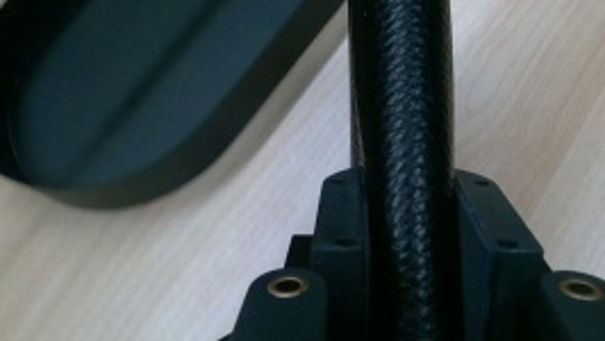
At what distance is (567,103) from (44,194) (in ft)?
0.81

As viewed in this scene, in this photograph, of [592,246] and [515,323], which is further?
[592,246]

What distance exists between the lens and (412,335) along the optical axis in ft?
0.27

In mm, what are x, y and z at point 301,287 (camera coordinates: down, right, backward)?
(17, 0, -73)

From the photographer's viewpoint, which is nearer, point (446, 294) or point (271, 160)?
point (446, 294)

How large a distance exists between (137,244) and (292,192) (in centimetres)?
7.9

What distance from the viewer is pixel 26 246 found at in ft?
0.86

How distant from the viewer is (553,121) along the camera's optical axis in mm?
214

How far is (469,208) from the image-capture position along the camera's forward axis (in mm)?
89

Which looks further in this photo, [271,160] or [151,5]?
[151,5]

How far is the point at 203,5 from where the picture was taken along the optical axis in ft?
0.97

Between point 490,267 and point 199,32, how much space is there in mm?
249

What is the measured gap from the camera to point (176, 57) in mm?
286

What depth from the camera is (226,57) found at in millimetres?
277

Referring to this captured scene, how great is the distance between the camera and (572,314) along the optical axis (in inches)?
2.45

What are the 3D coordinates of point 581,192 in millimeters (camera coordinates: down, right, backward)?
(9, 120, -199)

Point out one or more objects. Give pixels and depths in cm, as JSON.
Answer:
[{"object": "black leather-textured strap", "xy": [399, 137], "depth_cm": 9.5}]

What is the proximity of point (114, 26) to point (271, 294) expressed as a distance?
10.90 inches
